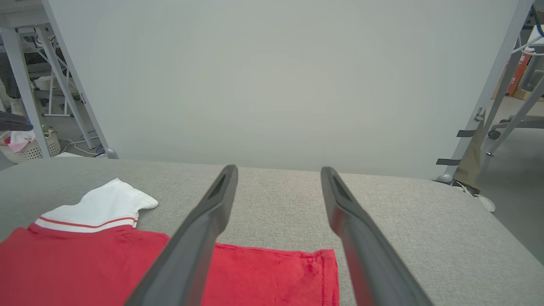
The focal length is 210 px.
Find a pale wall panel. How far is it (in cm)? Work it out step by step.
Location: (276, 84)
Opposite edges: (84, 89), (482, 89)
Apparent size = 482 - 84 = 398 px
Actual size: about 117.0 cm
Distance = focal length * actual size / apparent size = 210 * 117.0 / 398 = 61.7 cm
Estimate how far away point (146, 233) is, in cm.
28.1
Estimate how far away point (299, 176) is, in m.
0.434
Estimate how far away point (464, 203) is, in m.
0.358
